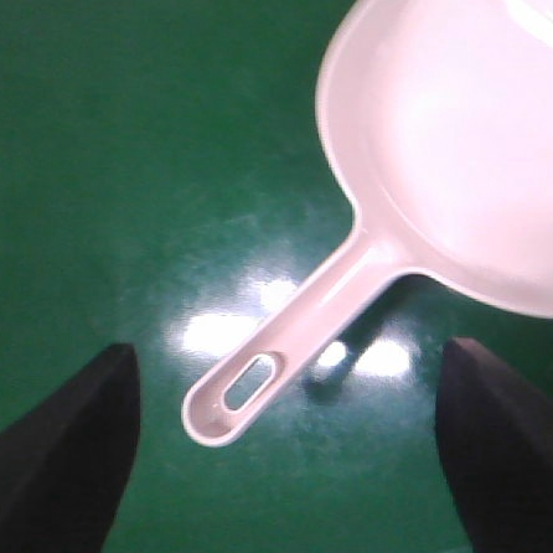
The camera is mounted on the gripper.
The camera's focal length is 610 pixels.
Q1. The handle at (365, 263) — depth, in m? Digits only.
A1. 0.285

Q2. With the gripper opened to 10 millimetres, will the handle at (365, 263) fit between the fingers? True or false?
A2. False

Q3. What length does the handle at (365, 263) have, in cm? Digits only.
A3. 12.4

